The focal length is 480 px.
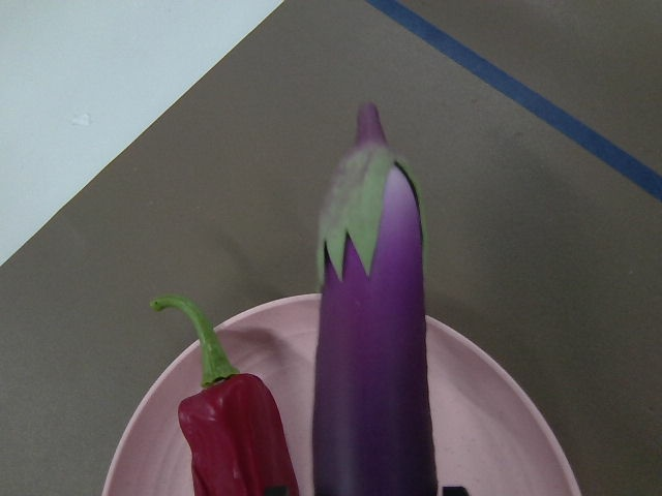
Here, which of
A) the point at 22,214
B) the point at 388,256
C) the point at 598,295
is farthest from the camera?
the point at 22,214

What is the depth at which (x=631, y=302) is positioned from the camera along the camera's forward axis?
0.691ft

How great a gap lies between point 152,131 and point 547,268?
0.240 meters

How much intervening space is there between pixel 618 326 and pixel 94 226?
28.2 centimetres

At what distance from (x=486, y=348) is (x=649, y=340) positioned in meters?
0.067

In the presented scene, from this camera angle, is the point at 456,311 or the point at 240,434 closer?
the point at 240,434

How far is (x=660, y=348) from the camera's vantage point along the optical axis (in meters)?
0.203

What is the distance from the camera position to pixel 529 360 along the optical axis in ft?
0.700

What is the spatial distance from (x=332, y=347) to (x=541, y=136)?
0.562ft

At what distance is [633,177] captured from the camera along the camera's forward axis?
0.225 m

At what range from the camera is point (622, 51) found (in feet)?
0.803

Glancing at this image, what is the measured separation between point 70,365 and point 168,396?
0.090 meters

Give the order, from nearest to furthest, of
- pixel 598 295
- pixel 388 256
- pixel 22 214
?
pixel 388 256 → pixel 598 295 → pixel 22 214

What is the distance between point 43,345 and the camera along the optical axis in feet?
0.893

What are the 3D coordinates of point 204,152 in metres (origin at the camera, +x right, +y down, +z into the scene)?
(-0.075, -0.058, 0.286)

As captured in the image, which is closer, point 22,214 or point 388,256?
point 388,256

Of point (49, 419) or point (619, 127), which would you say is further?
point (49, 419)

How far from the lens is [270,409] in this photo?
0.660ft

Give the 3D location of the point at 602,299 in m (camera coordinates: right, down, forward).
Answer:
(0.121, 0.022, 0.214)

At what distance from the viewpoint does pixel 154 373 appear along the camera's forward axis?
0.251 m

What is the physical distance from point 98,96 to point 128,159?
0.325 feet

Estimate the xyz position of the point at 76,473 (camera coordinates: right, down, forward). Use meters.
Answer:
(-0.131, 0.115, 0.246)

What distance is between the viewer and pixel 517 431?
185mm
